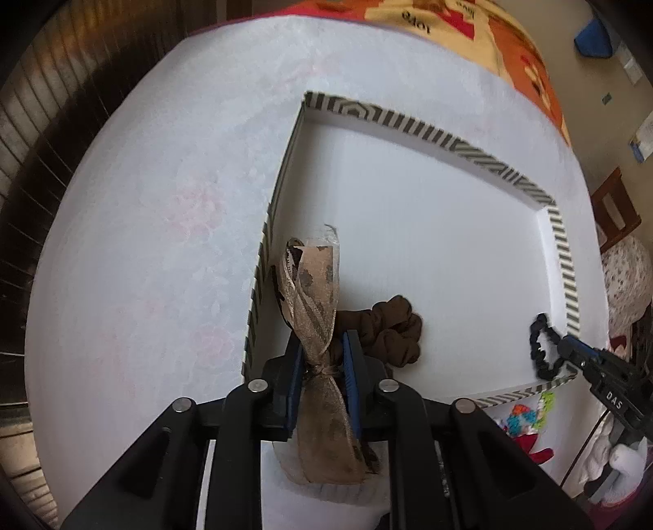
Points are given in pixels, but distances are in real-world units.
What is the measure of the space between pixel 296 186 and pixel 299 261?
0.287 feet

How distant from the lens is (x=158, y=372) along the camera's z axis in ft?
0.41

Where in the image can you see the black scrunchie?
(543, 347)

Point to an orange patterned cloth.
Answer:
(469, 24)

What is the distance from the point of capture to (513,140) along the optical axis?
244 millimetres

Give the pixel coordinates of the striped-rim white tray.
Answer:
(565, 261)

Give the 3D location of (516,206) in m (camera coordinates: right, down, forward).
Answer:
(0.232, -0.081, 0.234)

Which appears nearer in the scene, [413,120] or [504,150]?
[413,120]

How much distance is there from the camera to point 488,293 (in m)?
0.19

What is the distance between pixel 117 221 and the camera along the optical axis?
142mm

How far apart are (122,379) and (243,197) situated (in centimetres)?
15.8

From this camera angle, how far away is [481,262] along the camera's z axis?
19.5 centimetres

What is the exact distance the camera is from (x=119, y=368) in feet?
0.39

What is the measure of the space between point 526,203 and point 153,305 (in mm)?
403

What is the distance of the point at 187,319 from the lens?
14.0cm

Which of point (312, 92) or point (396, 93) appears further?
point (396, 93)

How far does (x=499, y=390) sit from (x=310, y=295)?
0.20 meters

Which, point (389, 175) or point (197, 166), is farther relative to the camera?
point (389, 175)

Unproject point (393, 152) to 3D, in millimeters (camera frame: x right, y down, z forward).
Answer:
(62, -112, 207)

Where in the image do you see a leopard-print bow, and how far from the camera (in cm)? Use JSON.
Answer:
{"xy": [312, 294], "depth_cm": 11.0}

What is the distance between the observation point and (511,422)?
0.16 metres
